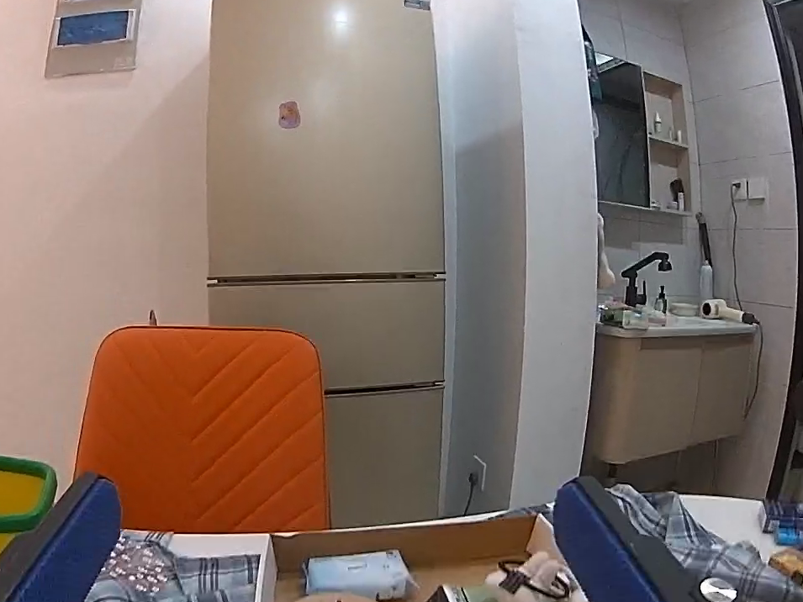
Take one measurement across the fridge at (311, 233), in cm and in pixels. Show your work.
Actual span ≈ 51.1 cm
Opposite edges: (208, 234), (444, 233)
Span in pixels = √((444 - 208)² + (234 - 233)²) = 236 px
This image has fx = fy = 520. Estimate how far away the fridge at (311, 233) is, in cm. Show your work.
Depth = focal length · actual span / span in pixels = 520 · 51.1 / 236 = 112.6 cm
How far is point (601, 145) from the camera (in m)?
1.653
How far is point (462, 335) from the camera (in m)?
1.632
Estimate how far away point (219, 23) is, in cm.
97.7
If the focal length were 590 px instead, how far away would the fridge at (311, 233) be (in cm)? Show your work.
Depth = focal length · actual span / span in pixels = 590 · 51.1 / 236 = 127.8 cm
